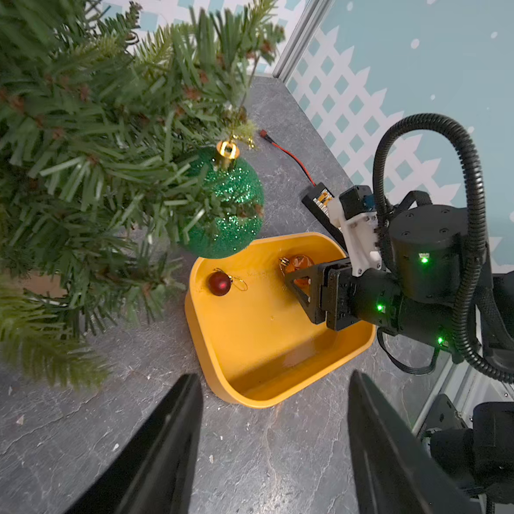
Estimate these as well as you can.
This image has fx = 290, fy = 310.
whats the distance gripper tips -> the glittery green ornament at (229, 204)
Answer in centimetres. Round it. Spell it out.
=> Eight centimetres
